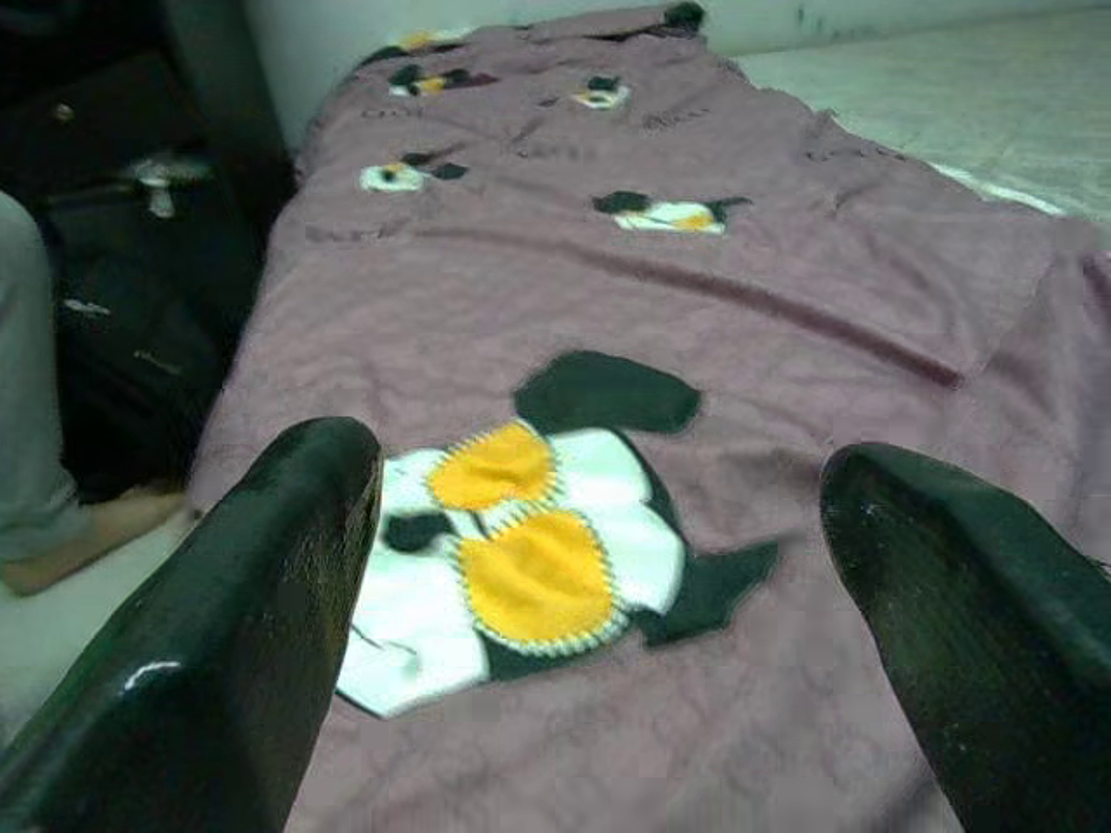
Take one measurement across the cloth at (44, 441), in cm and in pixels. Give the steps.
Real size ≈ 36.7 cm
Opposite edges: (44, 245), (44, 549)
Size in pixels = 549 − 245 = 304 px
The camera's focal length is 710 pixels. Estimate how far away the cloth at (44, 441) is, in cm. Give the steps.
Distance from the camera = focal length × real size / size in pixels = 710 × 36.7 / 304 = 85.7 cm
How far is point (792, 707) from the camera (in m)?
0.196
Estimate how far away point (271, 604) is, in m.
0.064
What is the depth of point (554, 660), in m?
0.259
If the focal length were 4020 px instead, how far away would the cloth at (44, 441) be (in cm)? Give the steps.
Distance from the camera = focal length × real size / size in pixels = 4020 × 36.7 / 304 = 485.3 cm
